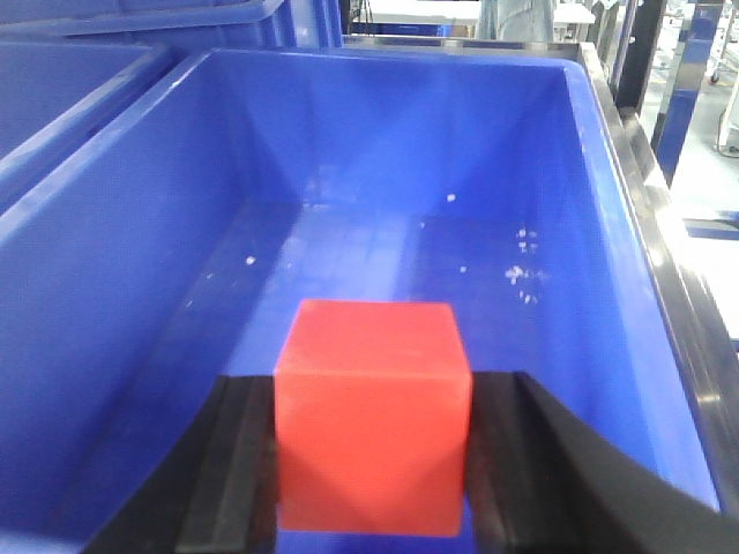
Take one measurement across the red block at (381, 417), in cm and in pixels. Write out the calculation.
Physical size ≈ 3.4 cm
Endpoints: (276, 414), (467, 421)
Size in pixels = √((467 - 276)² + (421 - 414)²) = 191 px
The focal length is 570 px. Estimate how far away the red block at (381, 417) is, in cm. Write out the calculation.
Depth = focal length × physical size / size in pixels = 570 × 3.4 / 191 = 10.1 cm
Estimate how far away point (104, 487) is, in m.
0.371
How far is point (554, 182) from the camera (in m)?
0.460
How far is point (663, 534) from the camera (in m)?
0.062
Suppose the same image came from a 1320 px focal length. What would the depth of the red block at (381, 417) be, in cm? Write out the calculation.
Depth = focal length × physical size / size in pixels = 1320 × 3.4 / 191 = 23.5 cm
